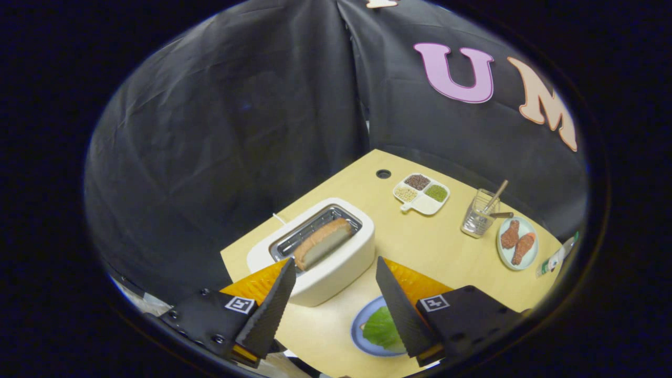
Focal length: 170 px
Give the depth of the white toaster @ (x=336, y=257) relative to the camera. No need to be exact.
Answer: The white toaster @ (x=336, y=257) sits about 9 in away.
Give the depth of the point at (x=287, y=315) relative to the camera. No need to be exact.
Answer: The point at (x=287, y=315) sits about 11 in away.
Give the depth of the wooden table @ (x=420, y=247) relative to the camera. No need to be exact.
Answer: The wooden table @ (x=420, y=247) sits about 15 in away.
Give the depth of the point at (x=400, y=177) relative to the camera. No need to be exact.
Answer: The point at (x=400, y=177) sits about 24 in away.
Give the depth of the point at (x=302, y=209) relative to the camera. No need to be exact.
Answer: The point at (x=302, y=209) sits about 22 in away.
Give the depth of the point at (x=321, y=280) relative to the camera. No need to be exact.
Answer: The point at (x=321, y=280) sits about 8 in away.
